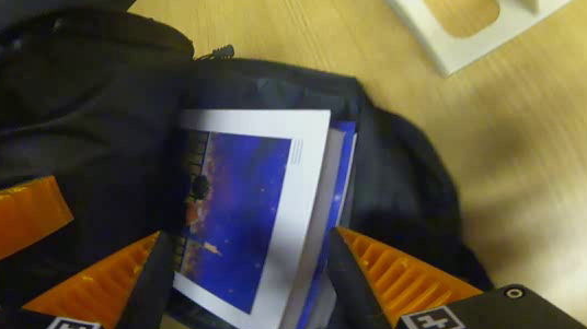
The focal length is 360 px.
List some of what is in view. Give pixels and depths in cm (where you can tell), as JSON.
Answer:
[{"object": "table", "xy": [584, 131]}, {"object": "schoolbag", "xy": [58, 98], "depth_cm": 13.8}]

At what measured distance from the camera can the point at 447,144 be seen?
21.6cm

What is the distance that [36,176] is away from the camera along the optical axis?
13.7 centimetres

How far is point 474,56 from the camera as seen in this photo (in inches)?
8.10

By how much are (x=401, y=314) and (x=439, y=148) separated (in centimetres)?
15.3

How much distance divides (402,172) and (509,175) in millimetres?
70

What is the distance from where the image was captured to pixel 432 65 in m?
0.23

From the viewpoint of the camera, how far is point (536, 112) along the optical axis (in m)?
0.18

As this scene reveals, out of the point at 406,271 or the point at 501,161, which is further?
the point at 501,161

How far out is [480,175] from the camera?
0.655ft

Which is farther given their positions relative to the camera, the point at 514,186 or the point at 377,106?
the point at 377,106

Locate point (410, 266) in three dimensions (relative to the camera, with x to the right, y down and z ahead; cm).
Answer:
(4.3, 4.3, 11.9)

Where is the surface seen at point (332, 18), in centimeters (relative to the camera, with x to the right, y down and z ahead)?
(3.9, -14.6, 28.9)

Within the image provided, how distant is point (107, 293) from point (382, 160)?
0.17m

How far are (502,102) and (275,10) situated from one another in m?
0.25

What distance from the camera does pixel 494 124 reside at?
197mm

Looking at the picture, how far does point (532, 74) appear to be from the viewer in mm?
181

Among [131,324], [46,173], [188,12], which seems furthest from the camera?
[188,12]
